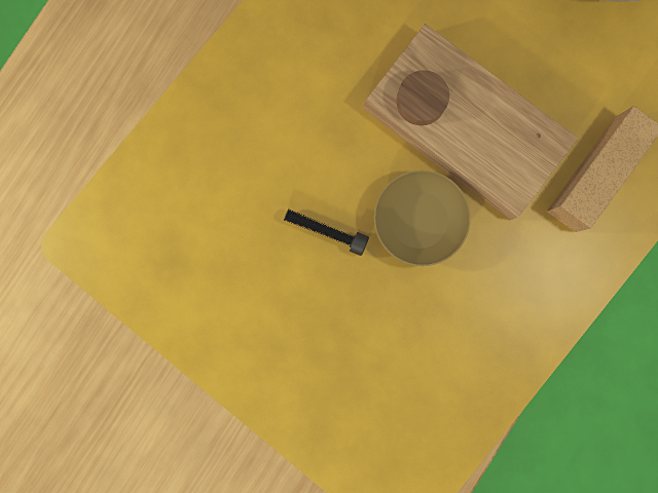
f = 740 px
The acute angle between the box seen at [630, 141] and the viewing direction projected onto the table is 38 deg.
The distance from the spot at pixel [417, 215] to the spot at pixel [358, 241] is 6.0 centimetres.
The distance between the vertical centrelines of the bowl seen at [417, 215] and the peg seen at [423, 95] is 10.0 centimetres.
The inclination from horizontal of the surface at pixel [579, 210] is 1 deg.
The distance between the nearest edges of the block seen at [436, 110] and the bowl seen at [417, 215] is 0.8 centimetres.
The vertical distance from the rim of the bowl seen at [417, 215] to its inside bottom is 1.9 centimetres.
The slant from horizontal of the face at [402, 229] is 0 deg.
